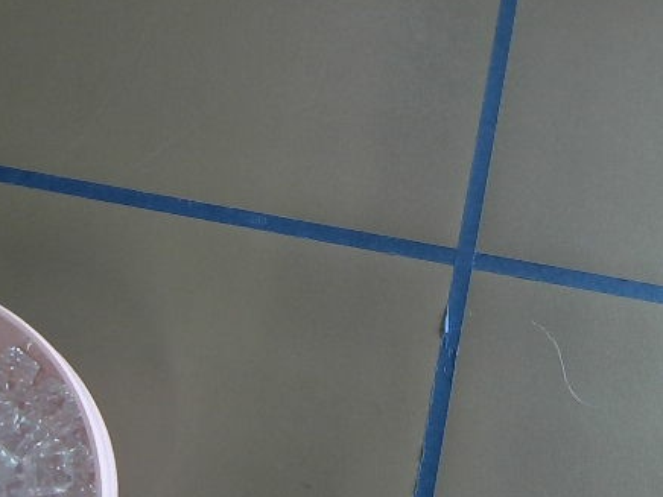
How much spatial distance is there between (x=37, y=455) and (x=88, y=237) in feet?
0.422

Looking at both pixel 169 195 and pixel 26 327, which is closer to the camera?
pixel 26 327

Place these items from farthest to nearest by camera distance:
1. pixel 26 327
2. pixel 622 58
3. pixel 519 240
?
pixel 622 58 → pixel 519 240 → pixel 26 327

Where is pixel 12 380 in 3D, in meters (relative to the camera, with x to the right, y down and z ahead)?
(-0.158, 0.066, 0.350)

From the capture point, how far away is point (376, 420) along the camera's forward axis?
0.378 meters

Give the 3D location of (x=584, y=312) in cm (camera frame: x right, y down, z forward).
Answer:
(14.2, 3.6, 38.8)

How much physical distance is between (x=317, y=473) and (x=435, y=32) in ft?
0.888

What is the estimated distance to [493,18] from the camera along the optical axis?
43.7cm

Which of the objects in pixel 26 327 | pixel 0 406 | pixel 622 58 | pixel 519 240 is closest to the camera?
pixel 26 327

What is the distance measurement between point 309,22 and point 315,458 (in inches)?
10.29

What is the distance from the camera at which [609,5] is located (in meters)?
0.436

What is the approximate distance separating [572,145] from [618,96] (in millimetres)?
43

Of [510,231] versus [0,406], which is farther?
[510,231]

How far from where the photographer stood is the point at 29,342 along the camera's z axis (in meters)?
0.339

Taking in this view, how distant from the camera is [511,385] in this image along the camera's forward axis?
38.0 centimetres

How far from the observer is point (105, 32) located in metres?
0.445

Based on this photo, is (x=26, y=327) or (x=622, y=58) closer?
(x=26, y=327)

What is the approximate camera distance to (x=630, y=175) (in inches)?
16.04

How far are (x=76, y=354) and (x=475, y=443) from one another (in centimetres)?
22.5

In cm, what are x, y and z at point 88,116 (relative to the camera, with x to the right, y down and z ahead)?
(-14.5, -7.9, 43.1)

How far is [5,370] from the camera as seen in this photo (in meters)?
0.353

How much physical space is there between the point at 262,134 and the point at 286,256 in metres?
0.076

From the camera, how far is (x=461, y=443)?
373 millimetres
